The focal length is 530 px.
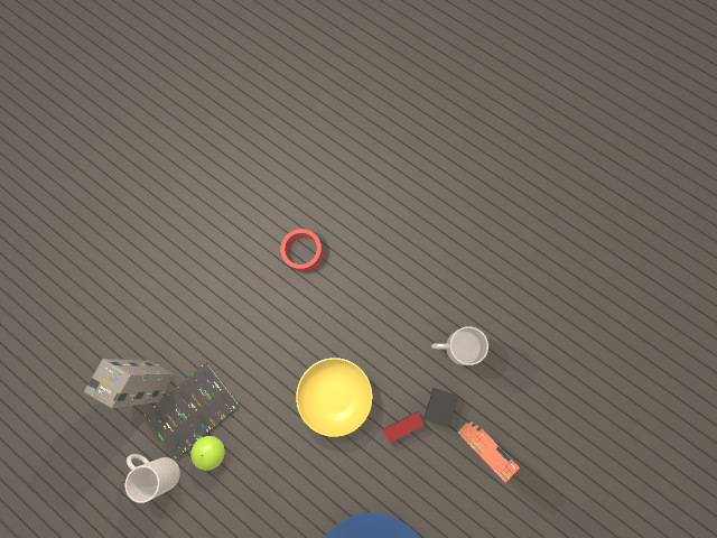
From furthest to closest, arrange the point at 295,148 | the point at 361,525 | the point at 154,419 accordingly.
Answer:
the point at 295,148, the point at 154,419, the point at 361,525

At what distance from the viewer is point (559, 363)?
3.875 ft

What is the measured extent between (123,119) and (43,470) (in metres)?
0.882

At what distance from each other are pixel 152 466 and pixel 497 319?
0.819 metres

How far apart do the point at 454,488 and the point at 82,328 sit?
95.2 centimetres

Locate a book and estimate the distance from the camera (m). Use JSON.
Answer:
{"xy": [192, 410], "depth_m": 1.208}

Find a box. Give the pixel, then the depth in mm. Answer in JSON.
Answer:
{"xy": [440, 407], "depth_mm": 1151}

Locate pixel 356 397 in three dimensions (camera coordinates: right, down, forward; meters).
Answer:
(-0.004, 0.292, 1.195)

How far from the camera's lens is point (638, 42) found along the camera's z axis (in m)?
1.311

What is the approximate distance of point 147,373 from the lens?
111.3cm

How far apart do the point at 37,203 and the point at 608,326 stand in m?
1.433

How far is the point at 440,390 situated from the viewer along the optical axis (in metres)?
1.158

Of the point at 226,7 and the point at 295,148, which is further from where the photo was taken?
the point at 226,7

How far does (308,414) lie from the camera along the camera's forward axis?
1179 millimetres

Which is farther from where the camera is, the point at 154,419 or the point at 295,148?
the point at 295,148

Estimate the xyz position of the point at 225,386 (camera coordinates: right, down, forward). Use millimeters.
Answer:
(-310, 273, 1226)

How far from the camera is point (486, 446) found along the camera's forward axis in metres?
0.979

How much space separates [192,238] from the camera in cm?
130.2

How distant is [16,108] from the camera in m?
1.407
